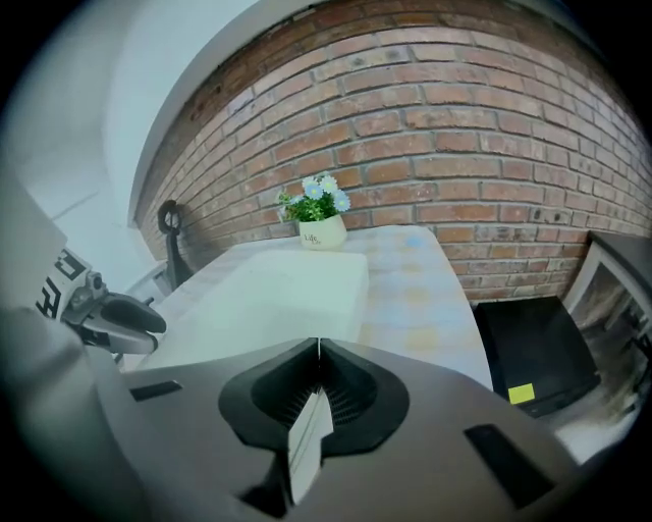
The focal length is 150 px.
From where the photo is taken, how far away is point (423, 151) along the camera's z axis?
275 mm

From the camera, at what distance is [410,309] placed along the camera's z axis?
18.6cm

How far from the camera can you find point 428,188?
0.315m

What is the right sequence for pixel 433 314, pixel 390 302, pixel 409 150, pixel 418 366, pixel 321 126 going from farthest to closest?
pixel 321 126, pixel 409 150, pixel 390 302, pixel 433 314, pixel 418 366

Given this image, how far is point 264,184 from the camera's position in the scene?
0.460m

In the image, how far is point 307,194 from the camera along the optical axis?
28.8 centimetres

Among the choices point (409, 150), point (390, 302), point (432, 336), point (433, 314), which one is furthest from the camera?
point (409, 150)

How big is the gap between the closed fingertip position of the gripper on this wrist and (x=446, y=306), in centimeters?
18.2

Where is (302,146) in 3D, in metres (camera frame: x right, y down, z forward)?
(-0.057, -0.318, 0.361)

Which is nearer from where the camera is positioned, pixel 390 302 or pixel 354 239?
pixel 390 302

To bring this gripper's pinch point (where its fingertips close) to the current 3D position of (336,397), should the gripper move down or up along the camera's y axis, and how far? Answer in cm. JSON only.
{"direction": "down", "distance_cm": 3.7}

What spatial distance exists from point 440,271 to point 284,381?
0.886 ft

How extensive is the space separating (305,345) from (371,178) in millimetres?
396

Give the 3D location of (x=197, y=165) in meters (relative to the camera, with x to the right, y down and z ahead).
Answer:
(-0.556, -0.429, 0.501)

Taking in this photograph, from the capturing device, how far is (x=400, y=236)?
0.350m

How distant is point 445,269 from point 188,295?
662 mm

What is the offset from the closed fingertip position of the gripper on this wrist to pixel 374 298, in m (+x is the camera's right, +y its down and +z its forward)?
(0.085, 0.001, 0.116)

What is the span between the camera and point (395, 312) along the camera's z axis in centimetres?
19.1

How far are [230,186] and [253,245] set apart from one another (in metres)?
0.251

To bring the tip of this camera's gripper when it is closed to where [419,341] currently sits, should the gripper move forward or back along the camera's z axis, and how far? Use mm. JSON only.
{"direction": "forward", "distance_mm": 42}

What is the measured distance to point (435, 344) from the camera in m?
0.137

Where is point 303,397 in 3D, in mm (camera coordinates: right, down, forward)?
(-14, 93, 87)

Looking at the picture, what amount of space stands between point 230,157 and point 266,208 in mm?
237

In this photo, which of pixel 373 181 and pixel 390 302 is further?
pixel 373 181

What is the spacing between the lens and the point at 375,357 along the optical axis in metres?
0.080

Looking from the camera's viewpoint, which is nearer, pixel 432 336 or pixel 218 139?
pixel 432 336

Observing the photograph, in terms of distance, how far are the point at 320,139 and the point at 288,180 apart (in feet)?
0.499
